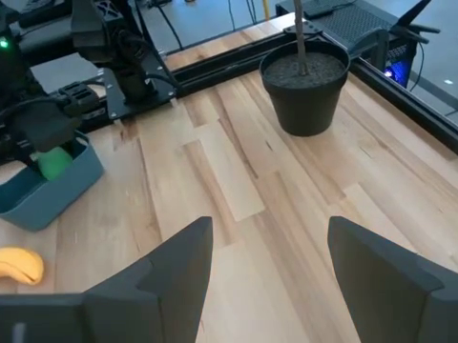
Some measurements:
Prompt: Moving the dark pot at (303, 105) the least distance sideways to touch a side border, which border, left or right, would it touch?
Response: Right.

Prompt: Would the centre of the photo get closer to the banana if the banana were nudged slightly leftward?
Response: No.

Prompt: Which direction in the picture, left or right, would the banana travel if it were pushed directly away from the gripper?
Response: Left.

